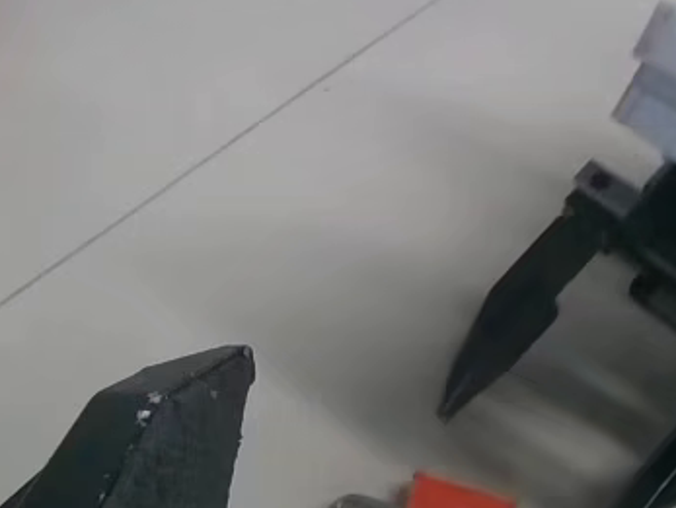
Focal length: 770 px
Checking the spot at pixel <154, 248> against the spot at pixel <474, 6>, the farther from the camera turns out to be the spot at pixel <474, 6>.
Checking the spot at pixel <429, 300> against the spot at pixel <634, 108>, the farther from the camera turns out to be the spot at pixel <429, 300>.
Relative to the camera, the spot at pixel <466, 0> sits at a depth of 16.0 in.
